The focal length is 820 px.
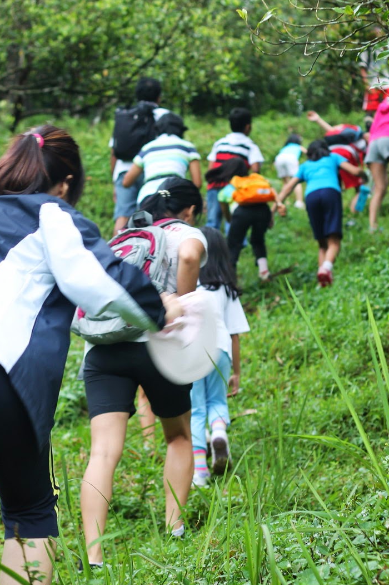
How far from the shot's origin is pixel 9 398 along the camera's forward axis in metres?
2.61

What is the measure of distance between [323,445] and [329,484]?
79 cm

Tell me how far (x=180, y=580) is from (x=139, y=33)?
10.6 metres

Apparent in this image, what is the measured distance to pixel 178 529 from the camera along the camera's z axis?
12.8ft

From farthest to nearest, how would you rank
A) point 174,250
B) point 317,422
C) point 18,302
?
1. point 317,422
2. point 174,250
3. point 18,302

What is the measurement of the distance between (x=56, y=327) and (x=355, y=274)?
5163mm

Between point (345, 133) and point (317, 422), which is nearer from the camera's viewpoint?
point (317, 422)

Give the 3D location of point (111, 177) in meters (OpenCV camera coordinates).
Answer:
(-1.23, -1.69, 12.09)

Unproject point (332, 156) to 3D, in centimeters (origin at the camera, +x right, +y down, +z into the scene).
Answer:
(146, -144, 866)

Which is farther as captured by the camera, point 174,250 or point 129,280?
point 174,250

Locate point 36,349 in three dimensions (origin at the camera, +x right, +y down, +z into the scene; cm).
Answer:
(-51, 18, 268)

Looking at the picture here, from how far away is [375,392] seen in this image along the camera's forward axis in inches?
198

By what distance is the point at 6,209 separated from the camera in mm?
2857

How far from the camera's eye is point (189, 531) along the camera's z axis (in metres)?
3.62

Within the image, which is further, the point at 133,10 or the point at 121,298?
the point at 133,10

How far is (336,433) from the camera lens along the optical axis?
495cm

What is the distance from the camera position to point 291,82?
72.2ft

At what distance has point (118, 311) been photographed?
276 centimetres

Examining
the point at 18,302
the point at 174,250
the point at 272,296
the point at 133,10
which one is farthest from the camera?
the point at 133,10

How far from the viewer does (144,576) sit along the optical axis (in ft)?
10.6

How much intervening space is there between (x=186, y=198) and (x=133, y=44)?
8542 millimetres

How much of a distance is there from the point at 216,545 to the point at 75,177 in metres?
1.53

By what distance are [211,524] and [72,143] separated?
1.54 meters
